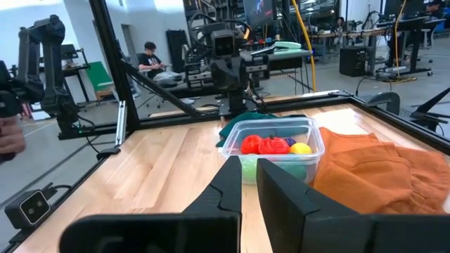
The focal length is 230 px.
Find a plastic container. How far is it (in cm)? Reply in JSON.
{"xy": [299, 128], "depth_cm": 49.9}
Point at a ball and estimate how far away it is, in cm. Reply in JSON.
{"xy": [299, 148], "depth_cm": 42.2}
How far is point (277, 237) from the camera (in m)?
0.081
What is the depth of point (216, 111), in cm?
79.7
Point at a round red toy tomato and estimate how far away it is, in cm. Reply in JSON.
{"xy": [250, 143], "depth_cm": 45.4}
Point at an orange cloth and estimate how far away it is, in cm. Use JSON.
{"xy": [383, 178], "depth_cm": 31.4}
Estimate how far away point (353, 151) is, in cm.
42.1
